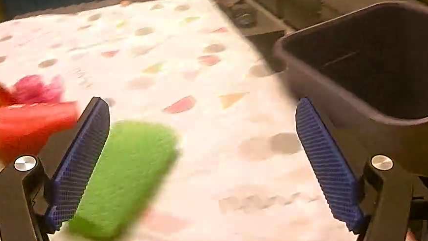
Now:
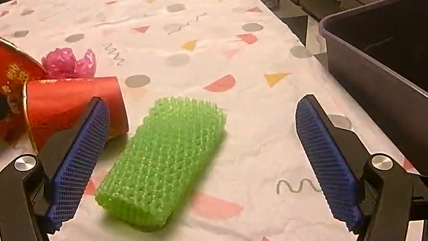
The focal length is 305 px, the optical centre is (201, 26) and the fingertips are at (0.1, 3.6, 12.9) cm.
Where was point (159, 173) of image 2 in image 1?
[110, 189]
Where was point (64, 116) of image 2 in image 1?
[28, 138]
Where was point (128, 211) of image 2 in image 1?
[80, 223]
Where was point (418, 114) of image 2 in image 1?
[370, 131]
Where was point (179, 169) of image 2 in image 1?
[129, 186]
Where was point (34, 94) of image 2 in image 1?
[3, 118]
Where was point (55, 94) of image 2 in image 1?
[21, 118]
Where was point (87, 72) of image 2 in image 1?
[53, 97]
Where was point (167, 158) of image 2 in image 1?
[118, 175]
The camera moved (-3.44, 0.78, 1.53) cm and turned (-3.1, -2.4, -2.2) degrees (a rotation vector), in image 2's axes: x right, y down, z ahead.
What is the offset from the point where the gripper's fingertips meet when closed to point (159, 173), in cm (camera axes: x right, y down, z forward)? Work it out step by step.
In image 1: (110, 189)
Lens distortion: too large to triangulate
Depth ≈ 18.2 cm
Right of the camera ≈ -2.7 cm
Down from the camera ≈ 9.6 cm
Offset = (right, down, depth) - fingertips = (-2.7, 9.6, 18.2) - (0.1, 3.6, 12.9) = (-2.8, 6.0, 5.3) cm
Is that point where the fingertips would close? no
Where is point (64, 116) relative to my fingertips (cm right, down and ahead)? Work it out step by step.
In image 1: (28, 138)
Lens distortion: too large to triangulate
Depth ≈ 21.1 cm
Right of the camera ≈ -10.6 cm
Down from the camera ≈ 6.9 cm
Offset = (right, down, depth) - fingertips = (-10.6, 6.9, 21.1) - (0.1, 3.6, 12.9) = (-10.7, 3.3, 8.2) cm
Is that point where the fingertips would close? no
